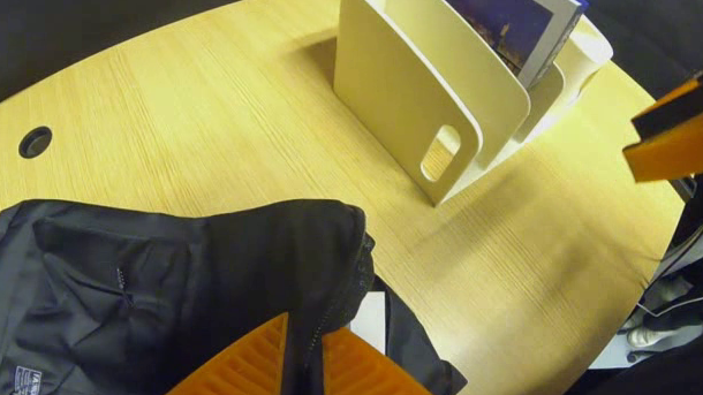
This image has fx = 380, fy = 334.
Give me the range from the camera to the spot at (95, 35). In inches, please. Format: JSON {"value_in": 16.2}
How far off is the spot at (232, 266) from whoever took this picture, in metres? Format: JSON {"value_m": 0.308}
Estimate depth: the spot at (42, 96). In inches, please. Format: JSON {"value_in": 15.9}
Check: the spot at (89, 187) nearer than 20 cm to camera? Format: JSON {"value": false}
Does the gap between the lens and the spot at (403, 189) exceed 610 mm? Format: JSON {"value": false}
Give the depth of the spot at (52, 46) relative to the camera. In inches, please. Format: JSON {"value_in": 14.6}
